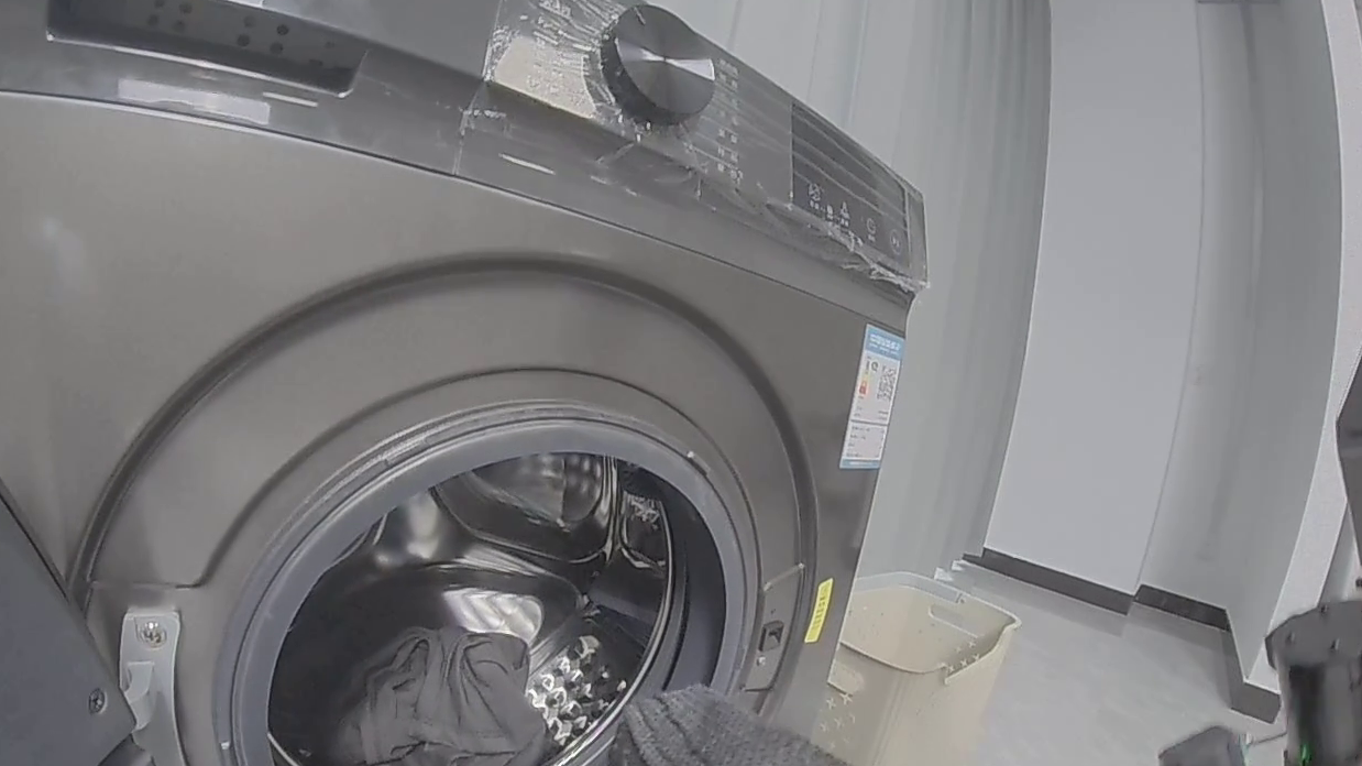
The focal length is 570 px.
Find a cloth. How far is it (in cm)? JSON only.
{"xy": [443, 722], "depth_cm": 41.7}
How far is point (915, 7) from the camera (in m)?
1.350
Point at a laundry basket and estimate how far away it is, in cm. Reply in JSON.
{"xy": [920, 652], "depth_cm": 101.1}
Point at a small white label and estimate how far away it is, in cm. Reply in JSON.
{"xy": [883, 352], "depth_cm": 45.5}
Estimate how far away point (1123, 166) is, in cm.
201.8
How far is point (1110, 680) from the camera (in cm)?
137.5
